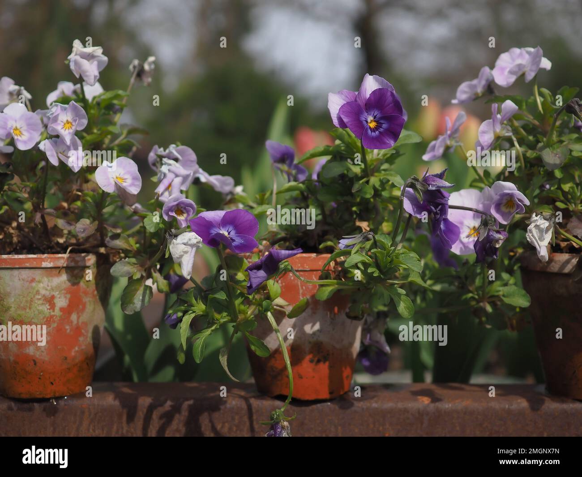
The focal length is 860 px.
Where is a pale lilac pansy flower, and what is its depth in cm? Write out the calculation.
Pixel: (519, 65)
Opposite edges: (493, 74), (546, 58)
Apparent size = sqrt((546 - 493)^2 + (74 - 58)^2) = 55 px
Real size: about 4.4 cm
Depth = focal length * real size / apparent size = 860 * 4.4 / 55 = 68.8 cm
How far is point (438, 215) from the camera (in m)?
0.584
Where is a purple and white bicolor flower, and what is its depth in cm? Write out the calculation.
Pixel: (370, 112)
Opposite edges: (330, 92), (401, 130)
Apparent size = sqrt((401 - 330)^2 + (130 - 92)^2) = 81 px
Real size: about 5.6 cm
Depth = focal length * real size / apparent size = 860 * 5.6 / 81 = 59.5 cm
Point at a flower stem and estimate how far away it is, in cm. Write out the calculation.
Pixel: (284, 357)
Opposite edges: (270, 311), (286, 407)
Apparent size = sqrt((286 - 270)^2 + (407 - 311)^2) = 97 px
Real size: about 6.7 cm
Depth = focal length * real size / apparent size = 860 * 6.7 / 97 = 59.4 cm
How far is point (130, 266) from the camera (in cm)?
62.7
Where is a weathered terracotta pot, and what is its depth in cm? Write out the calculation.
Pixel: (309, 341)
Opposite edges: (303, 399), (317, 254)
Apparent size = sqrt((317 - 303)^2 + (399 - 254)^2) = 146 px
Real size: about 10.9 cm
Depth = focal length * real size / apparent size = 860 * 10.9 / 146 = 64.2 cm
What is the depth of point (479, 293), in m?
0.661
